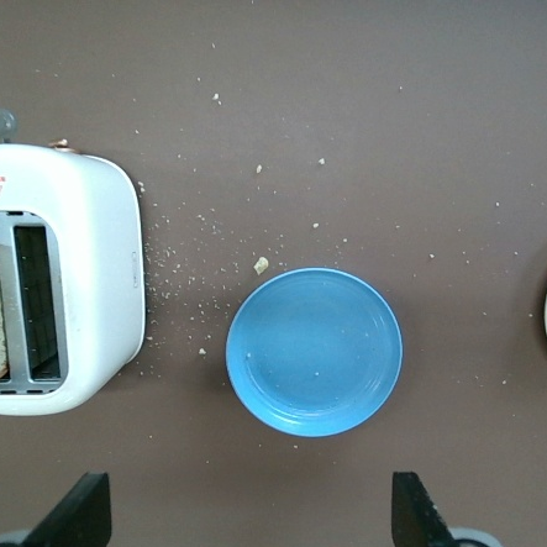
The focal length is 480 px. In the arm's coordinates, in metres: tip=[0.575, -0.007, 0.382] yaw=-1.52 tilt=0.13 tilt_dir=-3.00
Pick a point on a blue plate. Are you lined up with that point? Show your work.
Blue plate: at (314, 352)
Spot straight below the gripper: (269, 285)
Gap right in the image ≈ 0.049 m
Gap up in the image ≈ -0.084 m
Image right, in the arm's axes = (cos(yaw), sin(yaw)) = (cos(-1.52), sin(-1.52)) = (0.051, -0.999)
Image up, in the arm's axes = (-sin(yaw), cos(yaw)) = (0.999, 0.051)
Move = gap right × image right + gap up × image up = 0.049 × (0.051, -0.999) + (-0.084) × (0.999, 0.051) = (-0.081, -0.053) m
Target = tip + move = (0.575, -0.007) + (-0.081, -0.053) = (0.494, -0.060) m
Length of the move = √((-0.081)² + (-0.053)²) = 0.097 m
Lined up (within 0.02 m)? 0.097 ≥ 0.02, so no
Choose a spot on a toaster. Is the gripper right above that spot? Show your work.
Toaster: at (83, 258)
Spot straight below the gripper: (269, 285)
Gap right in the image ≈ -0.144 m
Gap up in the image ≈ 0.050 m
Image right, in the arm's axes = (cos(yaw), sin(yaw)) = (cos(-1.52), sin(-1.52)) = (0.051, -0.999)
Image up, in the arm's axes = (-sin(yaw), cos(yaw)) = (0.999, 0.051)
Move = gap right × image right + gap up × image up = -0.144 × (0.051, -0.999) + 0.050 × (0.999, 0.051) = (0.043, 0.146) m
Target = tip + move = (0.575, -0.007) + (0.043, 0.146) = (0.618, 0.139) m
Length of the move = √(0.043² + 0.146²) = 0.152 m
Lined up (within 0.02 m)? 0.152 ≥ 0.02, so no
